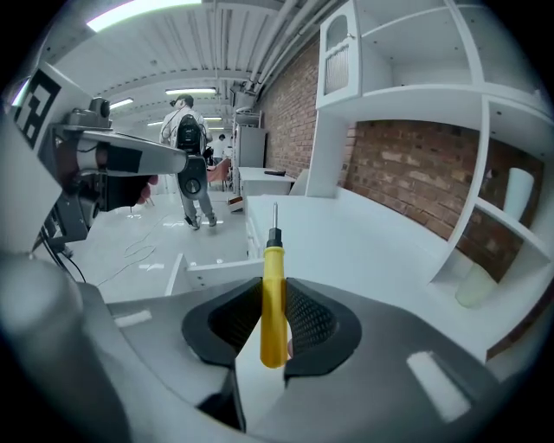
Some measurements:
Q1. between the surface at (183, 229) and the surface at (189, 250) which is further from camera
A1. Looks like the surface at (183, 229).

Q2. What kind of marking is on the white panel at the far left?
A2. A black-and-white square-patterned marker

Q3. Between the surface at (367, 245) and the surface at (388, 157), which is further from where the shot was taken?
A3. The surface at (388, 157) lies farther out.

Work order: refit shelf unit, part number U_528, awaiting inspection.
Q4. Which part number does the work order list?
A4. U_528

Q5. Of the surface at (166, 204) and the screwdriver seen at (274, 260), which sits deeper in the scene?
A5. The surface at (166, 204) is further.

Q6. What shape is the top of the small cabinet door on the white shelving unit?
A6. The top of the door is curved like an arch.

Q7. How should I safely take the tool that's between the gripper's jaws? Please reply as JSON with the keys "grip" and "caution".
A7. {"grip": "Hold it by the yellow handle before the jaws are opened", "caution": "Keep the metal tip pointed away from people"}

